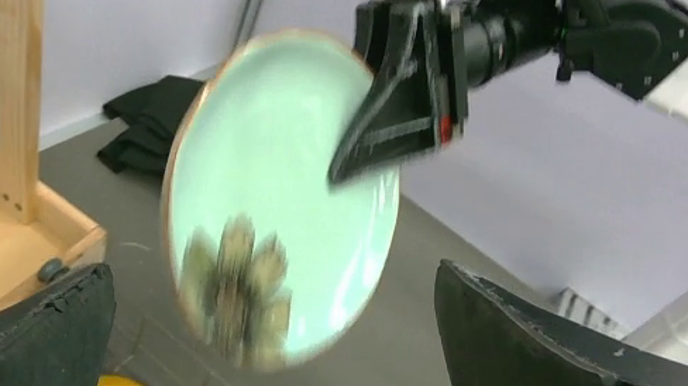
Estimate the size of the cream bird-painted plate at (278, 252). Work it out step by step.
Actual size: about 19.5 cm
Opposite edges: (245, 46), (315, 353)
Apparent size = sqrt((315 - 245)^2 + (353 - 46)^2) = 315 px
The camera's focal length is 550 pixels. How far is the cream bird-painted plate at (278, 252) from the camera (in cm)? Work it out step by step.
Depth = focal length * actual size / apparent size = 550 * 19.5 / 315 = 34.0 cm
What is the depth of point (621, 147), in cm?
77.1
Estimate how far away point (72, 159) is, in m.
0.764
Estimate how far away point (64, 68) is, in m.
0.754
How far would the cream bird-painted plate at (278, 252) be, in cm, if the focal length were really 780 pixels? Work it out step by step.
Depth = focal length * actual size / apparent size = 780 * 19.5 / 315 = 48.3 cm
